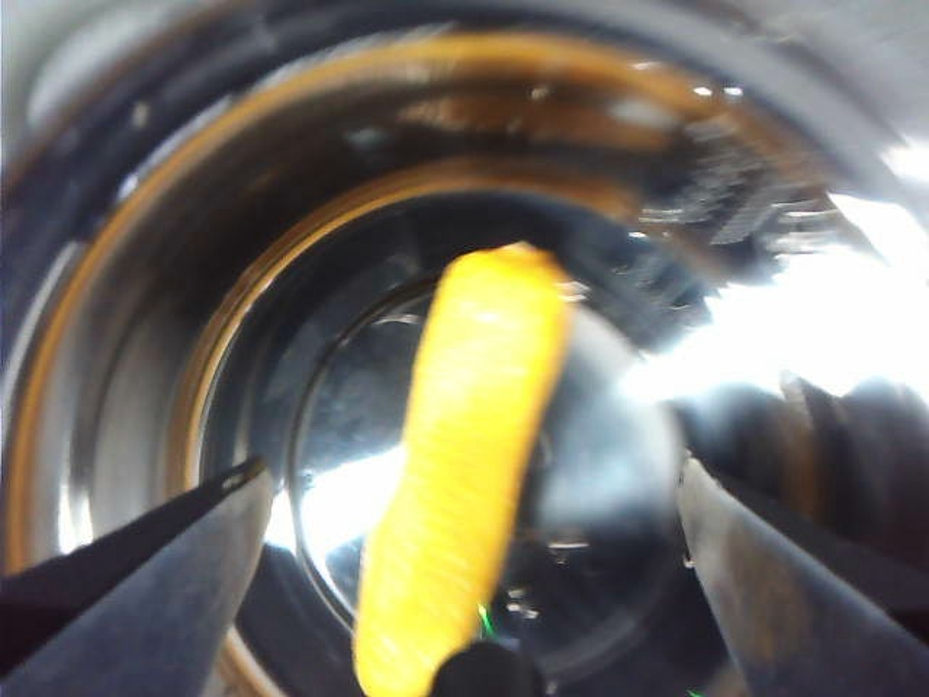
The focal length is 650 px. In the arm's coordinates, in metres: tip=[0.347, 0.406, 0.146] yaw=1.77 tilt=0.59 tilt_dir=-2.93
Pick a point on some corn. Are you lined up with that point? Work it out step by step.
Corn: at (462, 481)
Where the gripper would land: (474, 476)
Offset right in the image ≈ -0.003 m
Offset up in the image ≈ -0.001 m
Image right, in the arm's axes = (cos(yaw), sin(yaw)) = (cos(1.77), sin(1.77)) = (-0.198, 0.980)
Image up, in the arm's axes = (-sin(yaw), cos(yaw)) = (-0.980, -0.198)
Move = offset right × image right + offset up × image up = -0.003 × (-0.198, 0.980) + (-0.001) × (-0.980, -0.198) = (0.002, -0.003) m
Goal = tip + move = (0.347, 0.406) + (0.002, -0.003) = (0.349, 0.403) m
Distance to move = √(0.002² + (-0.003)²) = 0.004 m
Lined up (within 0.02 m)? 0.004 < 0.02, so yes
